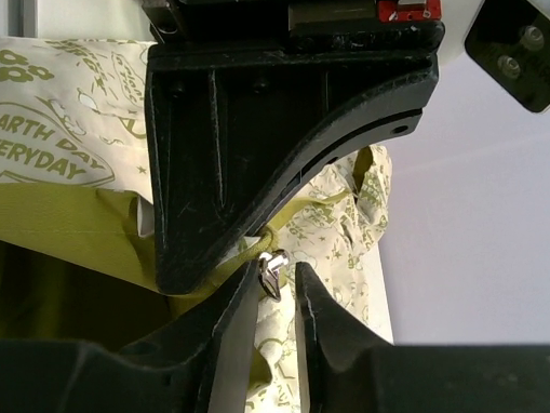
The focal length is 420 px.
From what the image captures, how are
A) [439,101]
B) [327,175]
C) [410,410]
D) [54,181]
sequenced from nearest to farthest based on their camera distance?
[410,410] → [54,181] → [327,175] → [439,101]

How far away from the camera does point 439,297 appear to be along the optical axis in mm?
792

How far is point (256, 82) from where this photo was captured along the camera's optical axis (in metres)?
0.15

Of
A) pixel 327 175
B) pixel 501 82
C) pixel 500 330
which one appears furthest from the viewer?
pixel 500 330

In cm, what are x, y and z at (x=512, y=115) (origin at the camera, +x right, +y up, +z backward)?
(43.9, 16.9, -76.5)

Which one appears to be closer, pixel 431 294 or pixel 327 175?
pixel 327 175

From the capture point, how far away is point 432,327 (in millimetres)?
791

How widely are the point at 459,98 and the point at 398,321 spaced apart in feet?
1.50

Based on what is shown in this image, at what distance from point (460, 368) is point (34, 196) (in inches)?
6.47

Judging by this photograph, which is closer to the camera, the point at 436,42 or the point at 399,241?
the point at 436,42

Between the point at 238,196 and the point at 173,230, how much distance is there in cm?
2.6

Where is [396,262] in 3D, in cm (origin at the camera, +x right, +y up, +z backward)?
(24.6, -11.3, -84.8)

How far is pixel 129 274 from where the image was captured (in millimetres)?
166

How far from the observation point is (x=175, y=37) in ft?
0.49

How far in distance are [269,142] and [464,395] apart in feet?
0.41

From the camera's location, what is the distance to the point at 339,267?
1.844 ft

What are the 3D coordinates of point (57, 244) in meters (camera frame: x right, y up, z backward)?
(-0.083, -0.015, -0.165)

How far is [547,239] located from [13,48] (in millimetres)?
785

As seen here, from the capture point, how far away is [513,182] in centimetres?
74.9

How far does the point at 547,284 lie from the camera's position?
0.70 meters

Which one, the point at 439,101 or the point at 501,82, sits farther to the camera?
the point at 439,101

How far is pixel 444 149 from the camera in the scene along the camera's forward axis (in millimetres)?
826
